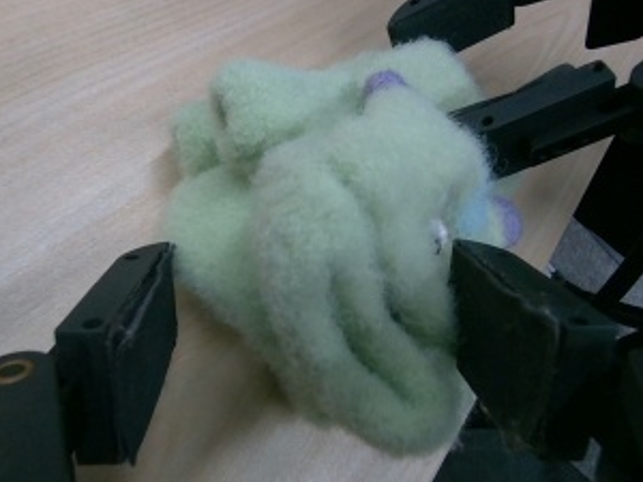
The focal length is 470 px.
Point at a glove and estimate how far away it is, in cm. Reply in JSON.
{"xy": [326, 228], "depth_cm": 8.9}
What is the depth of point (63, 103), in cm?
12.3
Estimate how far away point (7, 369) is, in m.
0.063
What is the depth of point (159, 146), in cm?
13.0
